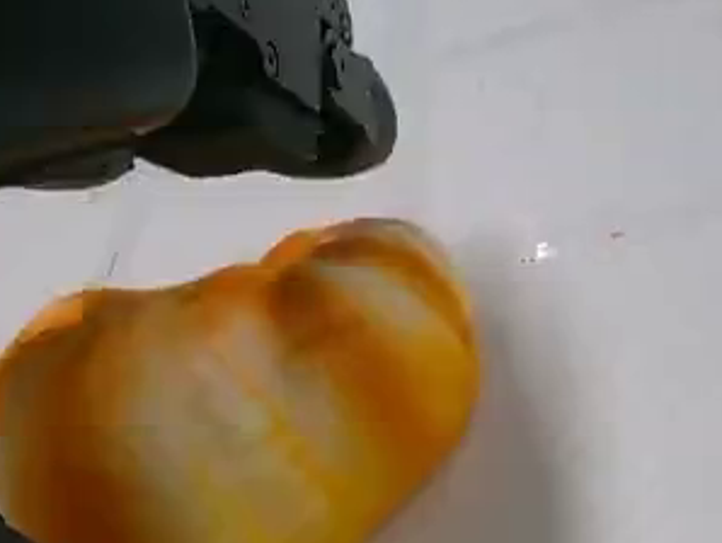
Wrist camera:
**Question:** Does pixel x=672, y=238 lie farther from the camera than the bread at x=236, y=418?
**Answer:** Yep.

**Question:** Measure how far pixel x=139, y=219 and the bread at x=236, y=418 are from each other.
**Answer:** 16.2 centimetres.

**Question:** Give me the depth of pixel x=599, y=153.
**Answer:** 23.4 centimetres.

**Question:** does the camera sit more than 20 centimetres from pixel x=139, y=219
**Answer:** Yep.

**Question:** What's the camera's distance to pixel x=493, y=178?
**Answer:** 24.3 centimetres.

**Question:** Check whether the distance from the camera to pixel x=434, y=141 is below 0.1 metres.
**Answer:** Nope.

